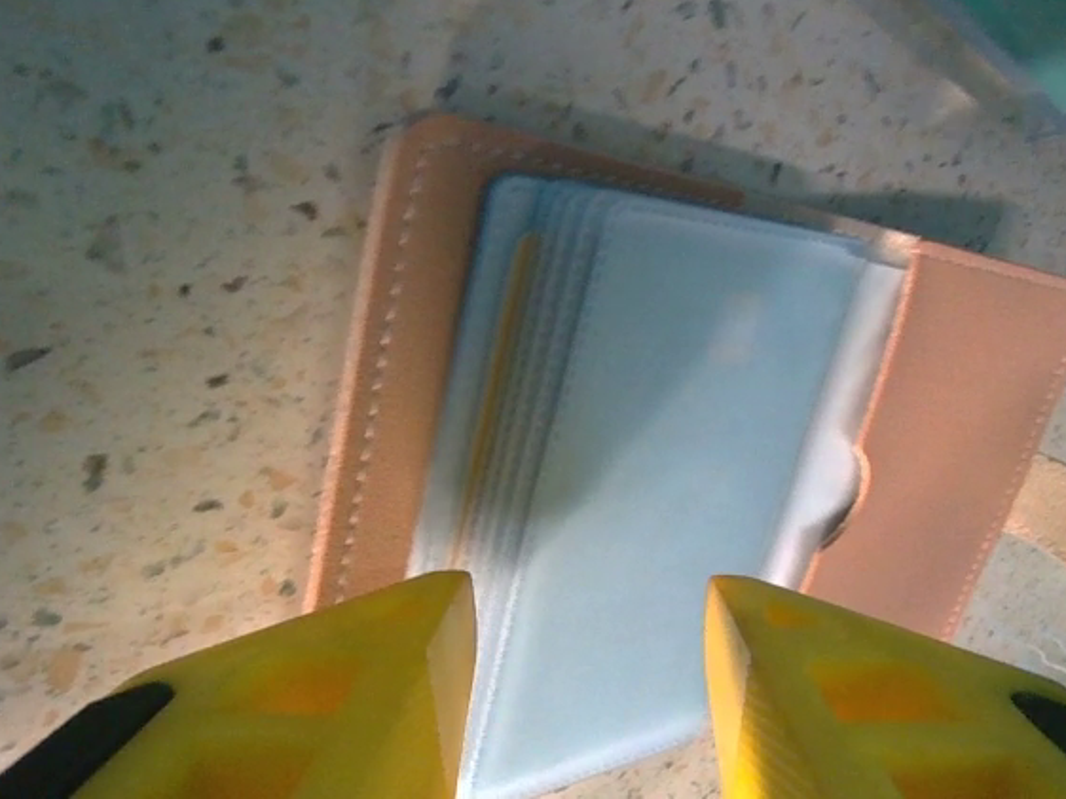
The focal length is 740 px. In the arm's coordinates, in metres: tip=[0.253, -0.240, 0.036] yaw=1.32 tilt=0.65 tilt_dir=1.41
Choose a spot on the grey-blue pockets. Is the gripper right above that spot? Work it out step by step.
Grey-blue pockets: at (674, 515)
Where the gripper would land: (536, 563)
Error right in the picture ≈ 0.024 m
Error up in the picture ≈ -0.002 m
Picture right, in the arm's axes = (cos(yaw), sin(yaw)) = (cos(1.32), sin(1.32)) = (0.248, 0.969)
Picture up, in the arm's axes = (-sin(yaw), cos(yaw)) = (-0.969, 0.248)
Move = error right × picture right + error up × picture up = 0.024 × (0.248, 0.969) + (-0.002) × (-0.969, 0.248) = (0.008, 0.023) m
New position = tip + move = (0.253, -0.240) + (0.008, 0.023) = (0.261, -0.217) m
Length of the move = √(0.008² + 0.023²) = 0.024 m
Lined up (within 0.02 m)? 0.024 ≥ 0.02, so no
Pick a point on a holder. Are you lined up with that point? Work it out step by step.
Holder: at (958, 439)
Where the gripper would land: (536, 563)
Error right in the picture ≈ 0.101 m
Error up in the picture ≈ -0.013 m (measured parallel to the ground, though from here the point appears above the landing spot)
Picture right, in the arm's axes = (cos(yaw), sin(yaw)) = (cos(1.32), sin(1.32)) = (0.248, 0.969)
Picture up, in the arm's axes = (-sin(yaw), cos(yaw)) = (-0.969, 0.248)
Move = error right × picture right + error up × picture up = 0.101 × (0.248, 0.969) + (-0.013) × (-0.969, 0.248) = (0.038, 0.095) m
New position = tip + move = (0.253, -0.240) + (0.038, 0.095) = (0.291, -0.145) m
Length of the move = √(0.038² + 0.095²) = 0.102 m
Lined up (within 0.02 m)? 0.102 ≥ 0.02, so no
